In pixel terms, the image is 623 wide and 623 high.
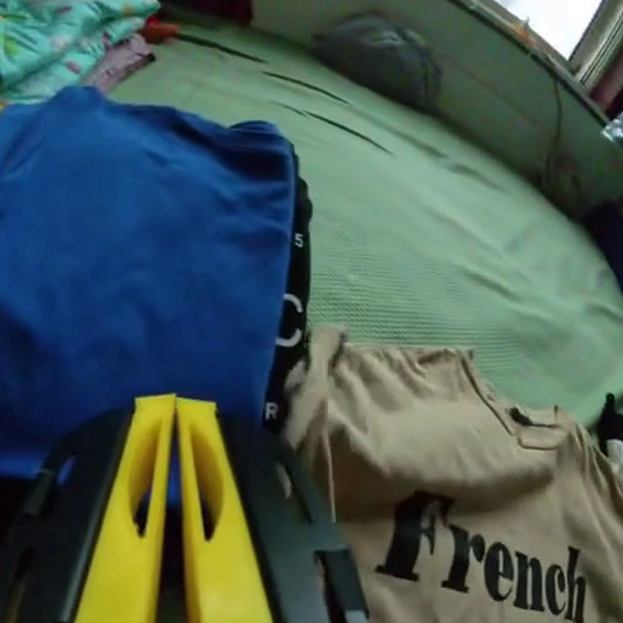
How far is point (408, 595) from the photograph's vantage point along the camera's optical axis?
261 millimetres

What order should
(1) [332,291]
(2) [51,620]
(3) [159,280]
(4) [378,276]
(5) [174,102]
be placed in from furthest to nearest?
(5) [174,102], (4) [378,276], (1) [332,291], (3) [159,280], (2) [51,620]

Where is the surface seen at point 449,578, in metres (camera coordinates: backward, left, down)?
(-0.285, -0.142, 0.219)

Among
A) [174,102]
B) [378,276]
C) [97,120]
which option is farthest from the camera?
[174,102]

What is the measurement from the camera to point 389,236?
53.4 centimetres

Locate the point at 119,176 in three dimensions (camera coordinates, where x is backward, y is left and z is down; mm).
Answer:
(-220, 113, -92)

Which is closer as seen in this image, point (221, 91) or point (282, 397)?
point (282, 397)

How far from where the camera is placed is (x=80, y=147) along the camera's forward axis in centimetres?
21.0

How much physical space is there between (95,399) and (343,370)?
0.749 ft

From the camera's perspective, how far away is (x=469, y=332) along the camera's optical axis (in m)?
0.494

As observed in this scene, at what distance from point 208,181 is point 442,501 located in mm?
329

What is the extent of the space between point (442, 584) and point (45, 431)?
1.105ft

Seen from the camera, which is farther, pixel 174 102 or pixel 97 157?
pixel 174 102

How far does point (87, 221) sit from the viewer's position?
0.187 m

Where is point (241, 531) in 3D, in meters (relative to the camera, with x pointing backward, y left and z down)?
(-0.071, 0.013, 0.046)

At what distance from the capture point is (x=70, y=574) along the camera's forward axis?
1.89 inches

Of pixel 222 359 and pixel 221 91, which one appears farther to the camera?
pixel 221 91

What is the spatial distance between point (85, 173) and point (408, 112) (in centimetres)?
114.5

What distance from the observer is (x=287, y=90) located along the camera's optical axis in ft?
2.648

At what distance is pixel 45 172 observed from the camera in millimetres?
180

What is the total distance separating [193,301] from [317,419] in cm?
12.7

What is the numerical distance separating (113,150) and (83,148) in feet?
0.072

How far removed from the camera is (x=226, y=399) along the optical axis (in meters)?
0.208
